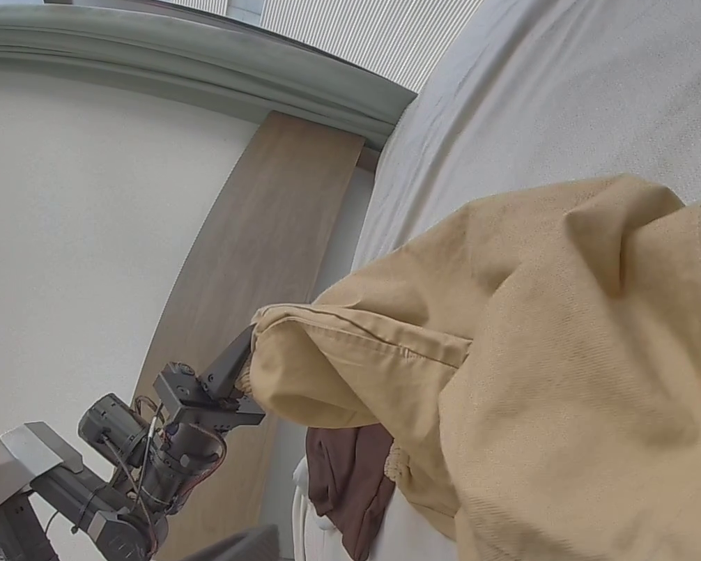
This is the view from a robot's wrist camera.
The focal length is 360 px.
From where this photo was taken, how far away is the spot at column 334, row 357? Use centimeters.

24.9

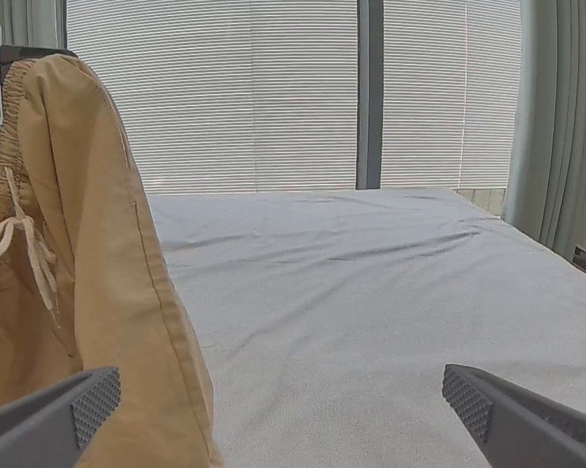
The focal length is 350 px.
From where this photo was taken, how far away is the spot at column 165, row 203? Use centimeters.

131.4

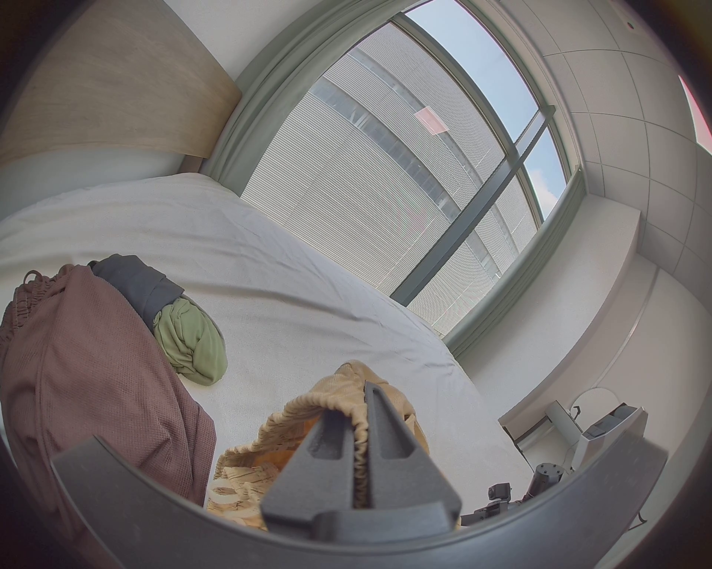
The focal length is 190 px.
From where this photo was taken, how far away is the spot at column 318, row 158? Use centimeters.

99.7

